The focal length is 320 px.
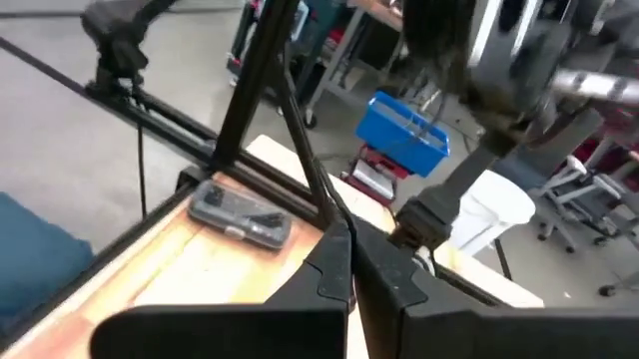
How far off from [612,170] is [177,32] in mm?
4383

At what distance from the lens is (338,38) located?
2345mm

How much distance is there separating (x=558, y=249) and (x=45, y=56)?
13.576 ft

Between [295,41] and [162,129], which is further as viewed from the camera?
[295,41]

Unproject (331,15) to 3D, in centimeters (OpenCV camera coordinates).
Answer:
(6.9, -105.3, 204.3)

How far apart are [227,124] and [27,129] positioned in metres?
1.394

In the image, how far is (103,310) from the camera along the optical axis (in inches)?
13.36

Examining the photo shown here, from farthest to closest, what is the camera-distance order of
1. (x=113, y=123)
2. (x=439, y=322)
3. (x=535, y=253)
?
1. (x=535, y=253)
2. (x=113, y=123)
3. (x=439, y=322)

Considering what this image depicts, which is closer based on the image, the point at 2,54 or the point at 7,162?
the point at 7,162

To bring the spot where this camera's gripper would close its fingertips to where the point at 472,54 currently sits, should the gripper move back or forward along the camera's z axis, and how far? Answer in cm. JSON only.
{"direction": "forward", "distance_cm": 1.9}

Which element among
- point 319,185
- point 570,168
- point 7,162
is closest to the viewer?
point 319,185

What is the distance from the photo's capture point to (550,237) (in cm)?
311.5

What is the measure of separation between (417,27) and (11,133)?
1.780 meters

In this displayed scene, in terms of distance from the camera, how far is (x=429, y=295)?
6.1cm

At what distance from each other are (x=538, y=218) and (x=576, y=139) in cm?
117.5

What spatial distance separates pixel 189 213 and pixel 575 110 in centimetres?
45.2

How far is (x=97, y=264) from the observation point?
1.216 ft

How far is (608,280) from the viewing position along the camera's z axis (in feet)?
9.631

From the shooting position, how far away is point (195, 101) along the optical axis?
209.5cm

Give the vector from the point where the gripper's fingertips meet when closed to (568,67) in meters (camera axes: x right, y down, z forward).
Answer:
(0.149, -0.092, 0.097)

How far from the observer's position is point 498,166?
2.378m

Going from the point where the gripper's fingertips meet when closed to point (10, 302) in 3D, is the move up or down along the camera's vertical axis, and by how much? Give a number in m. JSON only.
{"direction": "down", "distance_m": 0.099}

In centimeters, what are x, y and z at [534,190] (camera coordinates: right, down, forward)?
(168.8, 7.8, 253.6)

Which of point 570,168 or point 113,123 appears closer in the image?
point 113,123

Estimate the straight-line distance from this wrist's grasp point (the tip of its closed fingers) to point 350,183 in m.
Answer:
2.005

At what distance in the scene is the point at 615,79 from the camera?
0.629 ft

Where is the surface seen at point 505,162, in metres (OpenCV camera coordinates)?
(1.421, -0.147, 2.474)
